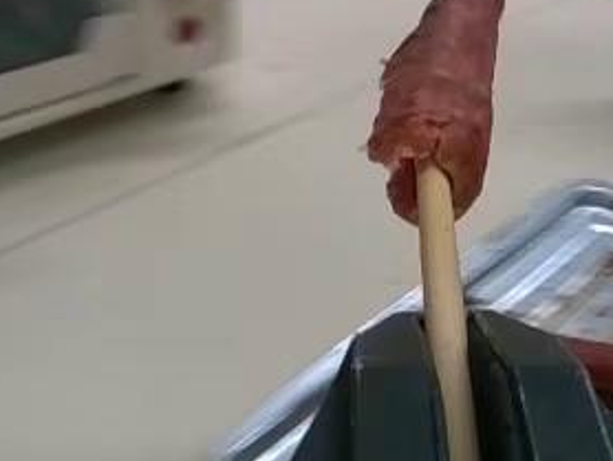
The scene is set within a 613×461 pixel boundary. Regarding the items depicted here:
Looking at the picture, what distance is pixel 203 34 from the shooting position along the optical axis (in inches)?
16.49

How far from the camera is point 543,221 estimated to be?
0.374 metres

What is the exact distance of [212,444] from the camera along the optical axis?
27.5cm

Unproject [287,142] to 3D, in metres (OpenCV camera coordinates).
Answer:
(-0.009, -0.042, 0.426)

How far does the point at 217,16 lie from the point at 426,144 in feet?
1.032

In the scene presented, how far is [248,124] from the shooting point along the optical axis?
0.438 m

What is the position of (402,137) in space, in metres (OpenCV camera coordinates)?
(0.014, -0.013, 0.123)

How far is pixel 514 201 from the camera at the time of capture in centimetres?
38.9

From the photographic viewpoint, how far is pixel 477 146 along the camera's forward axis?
12.4cm

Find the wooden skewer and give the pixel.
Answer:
[448,420]

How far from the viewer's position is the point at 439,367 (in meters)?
0.087

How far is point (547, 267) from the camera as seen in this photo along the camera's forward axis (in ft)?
1.138

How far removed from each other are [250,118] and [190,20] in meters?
0.057
